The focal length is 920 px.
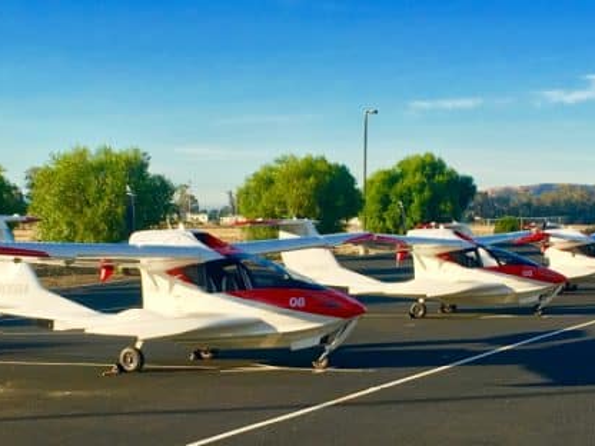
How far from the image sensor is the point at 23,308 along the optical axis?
1624 cm

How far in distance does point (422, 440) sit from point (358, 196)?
55.3 metres

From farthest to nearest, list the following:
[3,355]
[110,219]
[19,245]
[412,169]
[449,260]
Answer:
[412,169] > [110,219] > [449,260] > [3,355] > [19,245]

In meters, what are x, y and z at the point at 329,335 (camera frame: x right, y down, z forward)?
(0.54, 1.89, 15.42)

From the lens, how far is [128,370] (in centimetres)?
1523

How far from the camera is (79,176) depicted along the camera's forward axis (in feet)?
148

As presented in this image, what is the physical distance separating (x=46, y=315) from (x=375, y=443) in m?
8.11

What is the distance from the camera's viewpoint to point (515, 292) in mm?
23788

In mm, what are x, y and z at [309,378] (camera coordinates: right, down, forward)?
(191, 2434, 14370)

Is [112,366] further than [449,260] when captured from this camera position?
No

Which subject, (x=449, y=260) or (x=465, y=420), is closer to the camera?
(x=465, y=420)

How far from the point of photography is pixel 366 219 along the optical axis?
6974cm

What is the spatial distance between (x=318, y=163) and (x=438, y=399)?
166ft

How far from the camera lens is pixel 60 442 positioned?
9945 millimetres

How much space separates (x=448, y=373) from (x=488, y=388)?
1416 millimetres

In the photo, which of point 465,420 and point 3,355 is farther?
point 3,355

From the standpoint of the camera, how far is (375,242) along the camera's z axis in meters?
22.1

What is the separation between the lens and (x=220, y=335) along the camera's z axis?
1491 centimetres

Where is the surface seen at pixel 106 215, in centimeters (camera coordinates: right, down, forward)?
(-918, -38, 4395)

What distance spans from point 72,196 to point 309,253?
82.6ft

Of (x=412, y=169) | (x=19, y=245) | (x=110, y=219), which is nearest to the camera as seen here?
(x=19, y=245)

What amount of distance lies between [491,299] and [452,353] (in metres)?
7.12

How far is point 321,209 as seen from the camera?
61.8m
